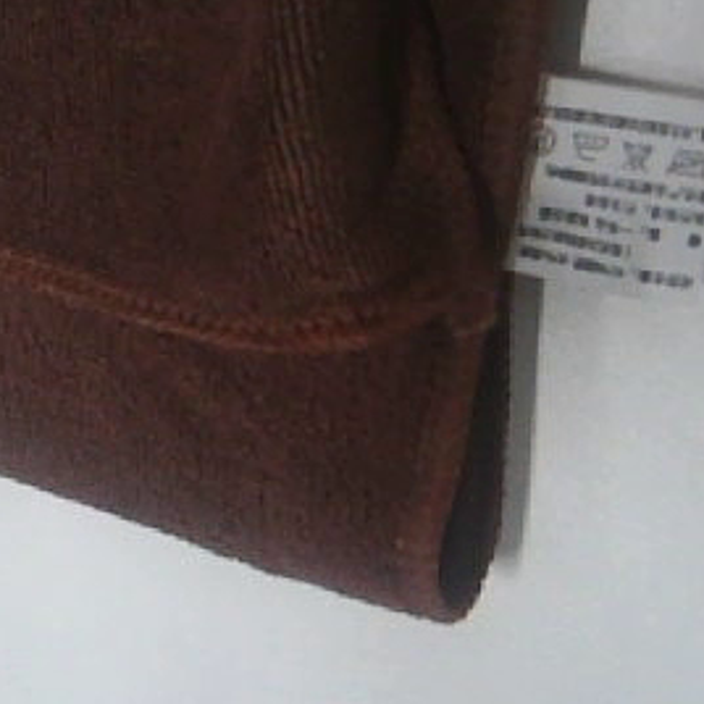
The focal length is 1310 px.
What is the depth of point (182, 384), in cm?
19.1
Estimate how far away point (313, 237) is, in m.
0.16
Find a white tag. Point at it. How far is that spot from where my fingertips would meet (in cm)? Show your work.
Where the fingertips would meet: at (370, 692), depth ≈ 12.0 cm
White tag: at (626, 193), depth ≈ 16.7 cm
Ahead = object depth - fingertip depth = 16.7 - 12.0 = 4.7 cm
Right of the fingertips ≈ 3.3 cm
Down from the fingertips ≈ -5.1 cm
Straight-line distance = √(ahead² + right² + down²) = √(4.7² + 3.3² + (-5.1)²) = 7.7 cm
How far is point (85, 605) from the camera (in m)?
0.24
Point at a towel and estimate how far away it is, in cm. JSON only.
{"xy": [43, 127], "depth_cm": 18.8}
